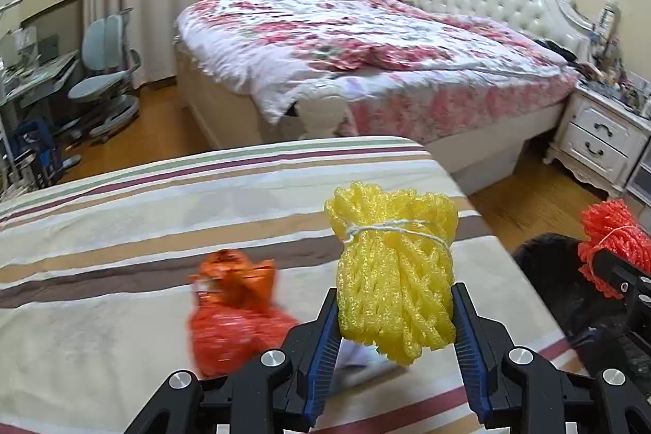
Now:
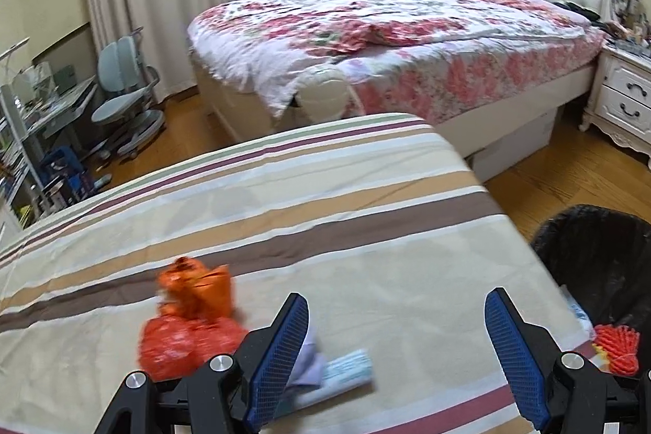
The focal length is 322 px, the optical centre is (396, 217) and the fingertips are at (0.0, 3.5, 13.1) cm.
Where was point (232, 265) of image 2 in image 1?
[274, 261]
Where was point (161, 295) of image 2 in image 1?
[201, 284]
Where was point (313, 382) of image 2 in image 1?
[361, 363]
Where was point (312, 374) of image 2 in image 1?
[360, 355]
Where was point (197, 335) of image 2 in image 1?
[255, 322]
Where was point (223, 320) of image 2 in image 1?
[274, 310]
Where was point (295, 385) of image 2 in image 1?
[345, 366]
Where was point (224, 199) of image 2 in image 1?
[246, 198]
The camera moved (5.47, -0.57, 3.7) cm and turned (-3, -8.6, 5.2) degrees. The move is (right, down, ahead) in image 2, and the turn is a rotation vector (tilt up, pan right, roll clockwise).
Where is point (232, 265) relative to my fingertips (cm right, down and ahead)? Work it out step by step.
In image 1: (274, 261)
Lens distortion: too large to triangulate
Depth ≈ 20.9 cm
Right of the camera ≈ -11.9 cm
Down from the camera ≈ 3.4 cm
Offset = (right, down, depth) − fingertips = (-11.9, 3.4, 20.9) − (0.0, 3.5, 13.1) = (-11.9, -0.1, 7.8) cm
Between the fingers? no
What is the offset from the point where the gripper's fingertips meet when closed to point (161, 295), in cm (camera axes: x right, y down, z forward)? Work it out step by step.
In image 1: (201, 284)
Lens distortion: too large to triangulate
Depth ≈ 15.7 cm
Right of the camera ≈ -14.7 cm
Down from the camera ≈ 4.8 cm
Offset = (right, down, depth) − fingertips = (-14.7, 4.8, 15.7) − (0.0, 3.5, 13.1) = (-14.7, 1.3, 2.6) cm
Between the fingers? no
